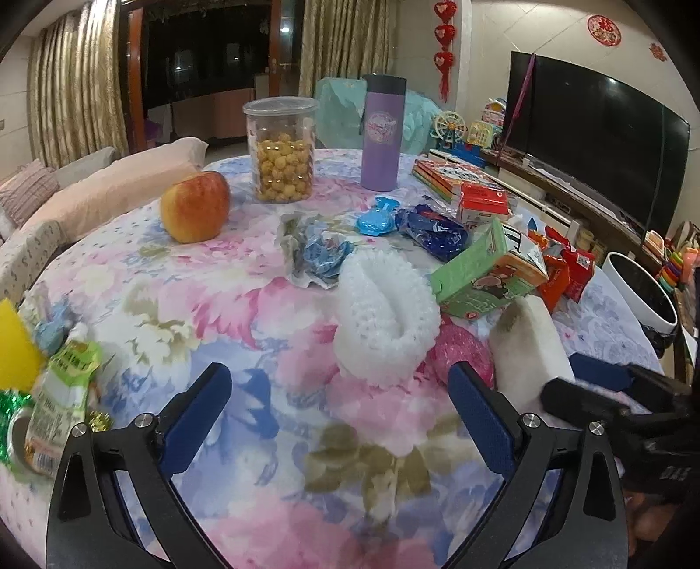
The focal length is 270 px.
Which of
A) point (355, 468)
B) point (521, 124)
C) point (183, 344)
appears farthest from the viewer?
point (521, 124)

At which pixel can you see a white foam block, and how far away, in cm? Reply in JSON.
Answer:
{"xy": [530, 346], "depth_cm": 12.9}

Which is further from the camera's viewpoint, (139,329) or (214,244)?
(214,244)

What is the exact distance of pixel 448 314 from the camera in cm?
20.3

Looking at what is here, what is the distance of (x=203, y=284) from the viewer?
0.714 ft

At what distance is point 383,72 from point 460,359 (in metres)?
2.983

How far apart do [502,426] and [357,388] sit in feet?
0.342

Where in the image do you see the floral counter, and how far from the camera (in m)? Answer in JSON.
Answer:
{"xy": [271, 460], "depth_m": 0.121}

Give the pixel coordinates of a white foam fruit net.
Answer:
[385, 320]

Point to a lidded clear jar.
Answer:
[282, 151]

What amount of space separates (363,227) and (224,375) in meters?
0.238

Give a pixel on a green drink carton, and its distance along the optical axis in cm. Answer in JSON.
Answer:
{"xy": [490, 276], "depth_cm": 14.9}

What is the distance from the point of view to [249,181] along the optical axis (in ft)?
1.428

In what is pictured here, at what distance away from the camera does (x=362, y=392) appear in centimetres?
15.7

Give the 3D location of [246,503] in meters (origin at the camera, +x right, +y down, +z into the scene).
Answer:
(-0.046, 0.109, 0.099)

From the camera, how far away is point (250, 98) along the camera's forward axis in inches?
106.87

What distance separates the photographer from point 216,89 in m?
2.437

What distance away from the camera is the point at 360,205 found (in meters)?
0.362

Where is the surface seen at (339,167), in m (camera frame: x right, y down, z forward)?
(0.005, -0.241, 0.504)

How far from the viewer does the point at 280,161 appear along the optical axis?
1.070 ft

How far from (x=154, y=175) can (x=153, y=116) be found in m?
2.367

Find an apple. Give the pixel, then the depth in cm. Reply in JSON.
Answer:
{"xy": [196, 212], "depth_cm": 25.2}

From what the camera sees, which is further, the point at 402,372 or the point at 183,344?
the point at 183,344
